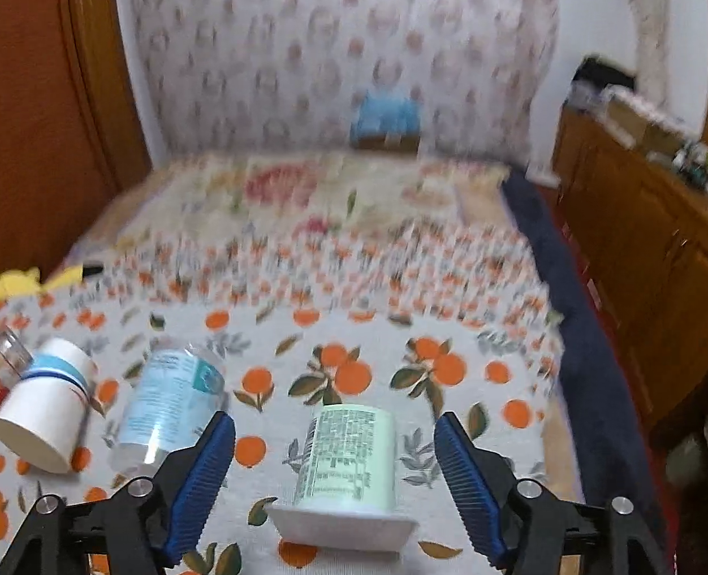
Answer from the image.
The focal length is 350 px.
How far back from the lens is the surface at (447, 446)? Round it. approximately 0.10 m
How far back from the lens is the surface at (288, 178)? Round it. approximately 1.11 m
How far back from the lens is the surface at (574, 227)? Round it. approximately 1.53 m
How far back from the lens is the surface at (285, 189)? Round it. approximately 1.06 m
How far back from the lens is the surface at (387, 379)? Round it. approximately 0.23 m
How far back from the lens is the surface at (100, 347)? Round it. approximately 0.25 m
